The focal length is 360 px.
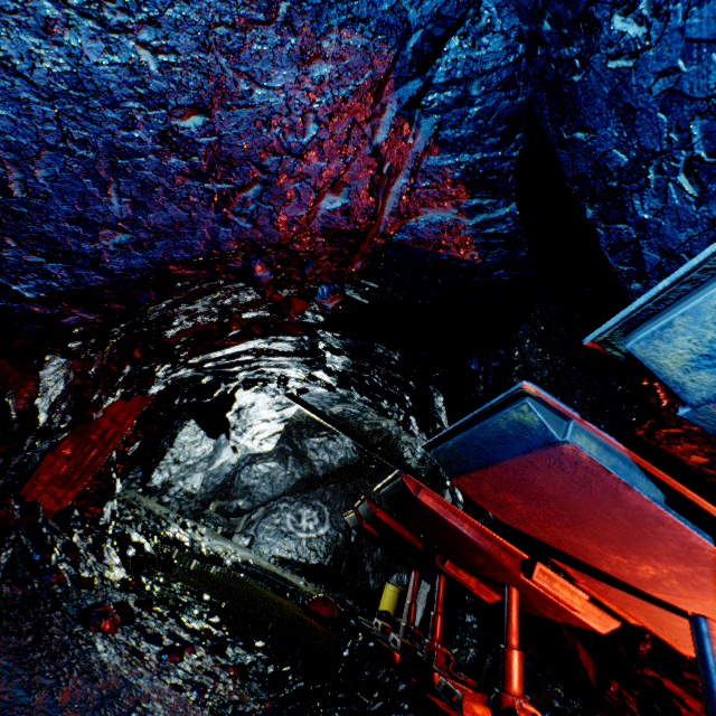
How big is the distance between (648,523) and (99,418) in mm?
5712

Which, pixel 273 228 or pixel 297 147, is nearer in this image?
pixel 297 147

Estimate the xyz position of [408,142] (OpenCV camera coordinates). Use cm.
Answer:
(29, -122, 203)

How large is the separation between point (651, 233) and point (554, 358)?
1806 mm

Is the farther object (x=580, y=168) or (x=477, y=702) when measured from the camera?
(x=477, y=702)

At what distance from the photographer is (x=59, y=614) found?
8.35 feet

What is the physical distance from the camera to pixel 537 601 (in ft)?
15.7

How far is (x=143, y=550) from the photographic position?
5.80m

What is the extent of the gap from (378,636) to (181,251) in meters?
8.15

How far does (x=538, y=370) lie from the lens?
10.7 feet

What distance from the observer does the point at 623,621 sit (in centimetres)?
520

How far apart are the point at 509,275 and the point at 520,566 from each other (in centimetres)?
375

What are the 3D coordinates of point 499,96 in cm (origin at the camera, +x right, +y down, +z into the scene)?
(75, -138, 189)

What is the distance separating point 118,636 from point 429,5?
4.35 metres

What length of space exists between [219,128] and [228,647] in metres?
4.69

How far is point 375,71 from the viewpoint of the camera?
5.56 ft

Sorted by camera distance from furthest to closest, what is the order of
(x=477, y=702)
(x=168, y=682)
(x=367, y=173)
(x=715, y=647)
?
(x=477, y=702)
(x=715, y=647)
(x=168, y=682)
(x=367, y=173)

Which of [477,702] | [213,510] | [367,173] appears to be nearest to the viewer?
[367,173]

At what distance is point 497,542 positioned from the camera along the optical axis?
4.50 meters

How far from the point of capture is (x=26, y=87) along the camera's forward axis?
1.39 m

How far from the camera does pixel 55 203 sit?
168 cm

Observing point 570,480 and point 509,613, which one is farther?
point 509,613

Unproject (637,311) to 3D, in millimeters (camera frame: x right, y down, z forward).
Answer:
(999, -166, 1281)
